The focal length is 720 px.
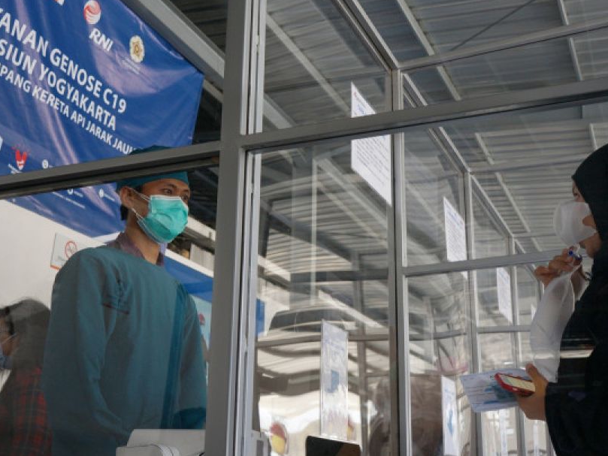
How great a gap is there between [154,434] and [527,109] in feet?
3.02

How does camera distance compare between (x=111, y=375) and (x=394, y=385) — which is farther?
(x=394, y=385)

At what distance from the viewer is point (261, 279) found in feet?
4.70

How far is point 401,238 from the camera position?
2.41m

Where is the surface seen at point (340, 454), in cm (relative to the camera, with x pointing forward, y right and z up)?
(182, 9, -58)

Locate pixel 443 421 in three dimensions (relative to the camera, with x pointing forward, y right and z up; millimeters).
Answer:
(1988, 390, -541)

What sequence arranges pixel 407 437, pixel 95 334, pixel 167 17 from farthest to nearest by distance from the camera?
pixel 167 17 > pixel 407 437 > pixel 95 334

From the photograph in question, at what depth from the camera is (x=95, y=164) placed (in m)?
1.60

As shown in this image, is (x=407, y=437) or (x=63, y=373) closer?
(x=63, y=373)

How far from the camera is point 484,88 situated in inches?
54.3

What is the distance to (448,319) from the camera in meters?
2.11

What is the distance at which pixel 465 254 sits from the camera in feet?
6.81

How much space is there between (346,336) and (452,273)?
0.38m

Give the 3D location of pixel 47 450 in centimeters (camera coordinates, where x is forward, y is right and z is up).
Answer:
(152, -53, -46)

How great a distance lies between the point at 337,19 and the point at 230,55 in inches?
39.0

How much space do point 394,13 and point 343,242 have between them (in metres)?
0.86

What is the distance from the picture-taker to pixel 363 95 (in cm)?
228

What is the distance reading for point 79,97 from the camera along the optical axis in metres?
2.99

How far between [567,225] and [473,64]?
692 millimetres

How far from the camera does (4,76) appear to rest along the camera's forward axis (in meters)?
2.71

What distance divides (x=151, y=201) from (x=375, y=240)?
3.01 ft

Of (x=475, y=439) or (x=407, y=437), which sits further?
(x=407, y=437)

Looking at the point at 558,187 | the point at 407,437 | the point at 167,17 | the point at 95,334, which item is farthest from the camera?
the point at 167,17
